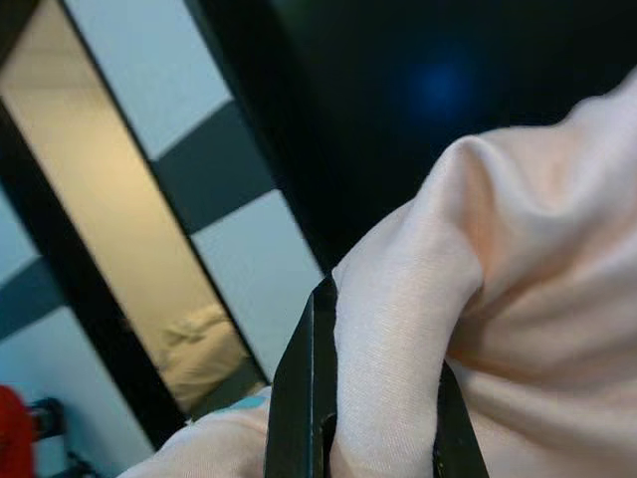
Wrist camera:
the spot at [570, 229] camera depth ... 2.9 inches
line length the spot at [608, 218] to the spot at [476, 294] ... 1.1 inches
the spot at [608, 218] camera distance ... 3.0 inches
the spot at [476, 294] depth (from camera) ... 2.9 inches
